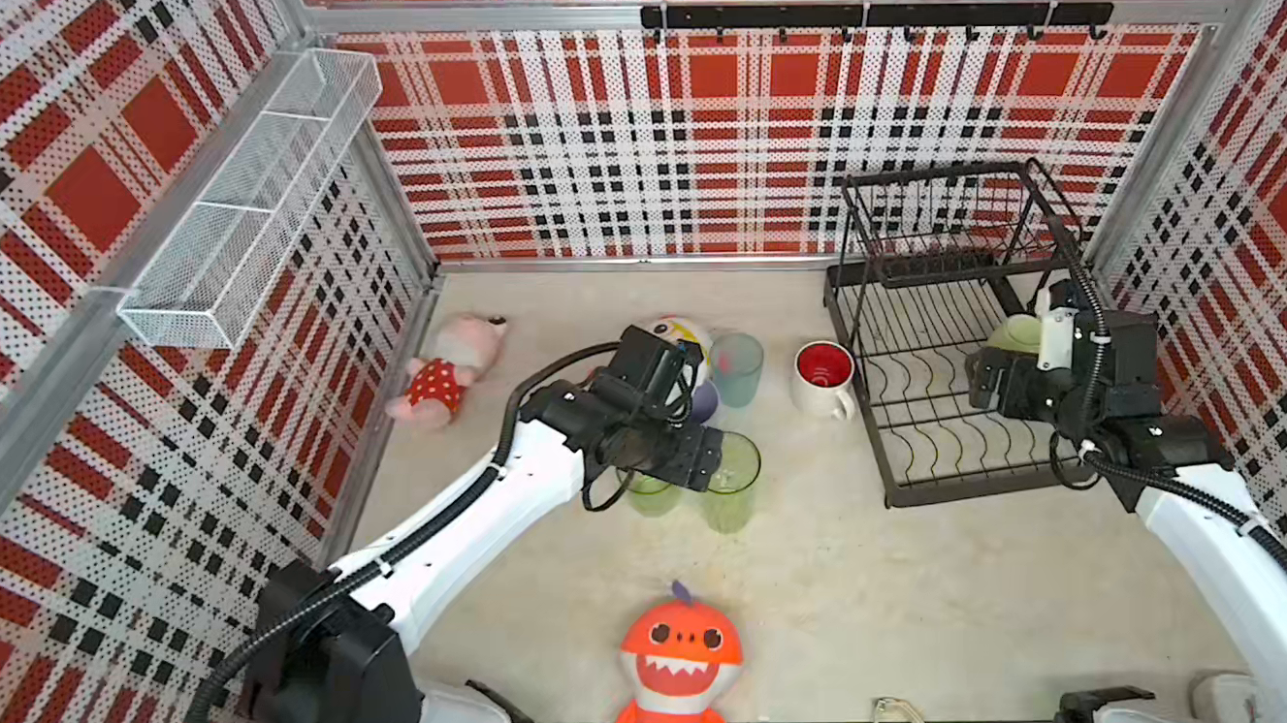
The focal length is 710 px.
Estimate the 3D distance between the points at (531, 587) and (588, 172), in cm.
63.6
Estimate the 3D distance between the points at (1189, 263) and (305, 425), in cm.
125.8
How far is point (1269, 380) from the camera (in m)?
0.895
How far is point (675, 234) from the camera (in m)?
1.270
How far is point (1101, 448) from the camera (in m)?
0.570
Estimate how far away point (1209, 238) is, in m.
0.993
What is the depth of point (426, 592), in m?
0.440
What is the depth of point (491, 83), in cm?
101.5
